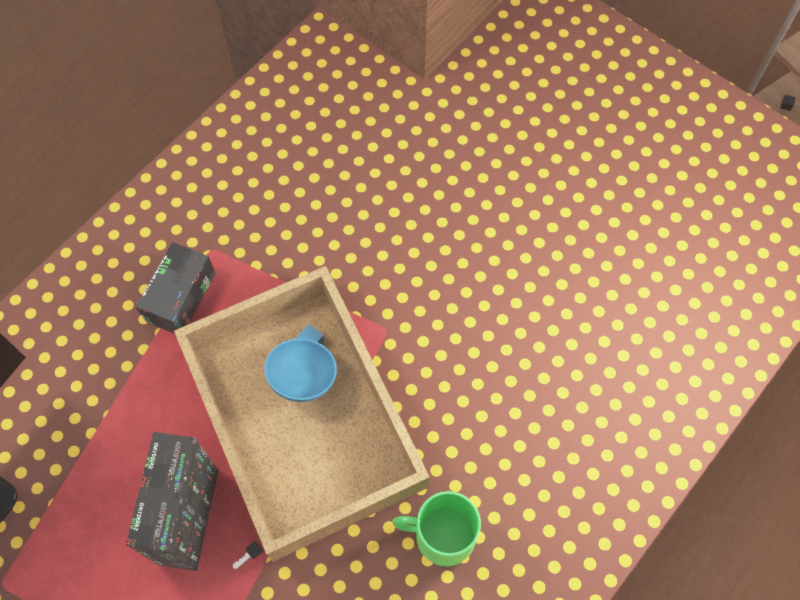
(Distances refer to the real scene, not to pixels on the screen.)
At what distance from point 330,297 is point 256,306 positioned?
0.12 metres

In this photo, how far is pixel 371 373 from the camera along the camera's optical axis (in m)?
1.53

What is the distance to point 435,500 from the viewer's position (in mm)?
1448

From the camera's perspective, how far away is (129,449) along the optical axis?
5.116 ft

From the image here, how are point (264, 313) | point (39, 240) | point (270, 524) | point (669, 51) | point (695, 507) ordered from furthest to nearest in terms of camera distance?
point (39, 240) → point (695, 507) → point (669, 51) → point (264, 313) → point (270, 524)

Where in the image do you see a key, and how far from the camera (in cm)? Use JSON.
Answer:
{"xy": [250, 553], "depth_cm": 149.3}

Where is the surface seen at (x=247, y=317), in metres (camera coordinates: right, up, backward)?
(-0.246, -0.028, -1.601)

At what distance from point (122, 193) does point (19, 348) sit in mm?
320

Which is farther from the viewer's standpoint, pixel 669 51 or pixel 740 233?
pixel 669 51

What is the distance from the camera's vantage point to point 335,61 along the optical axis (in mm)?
1844

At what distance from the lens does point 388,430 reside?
1566mm

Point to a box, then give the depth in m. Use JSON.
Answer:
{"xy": [173, 502], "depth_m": 1.330}

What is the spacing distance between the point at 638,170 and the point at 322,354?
65.2 centimetres

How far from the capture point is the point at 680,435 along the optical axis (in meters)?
1.57

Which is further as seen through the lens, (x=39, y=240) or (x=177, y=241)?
(x=39, y=240)

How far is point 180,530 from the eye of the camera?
1355 mm

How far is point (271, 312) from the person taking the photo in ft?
5.33

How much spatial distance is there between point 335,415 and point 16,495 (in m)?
0.51

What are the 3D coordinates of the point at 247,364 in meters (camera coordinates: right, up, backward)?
(-0.247, -0.105, -1.610)
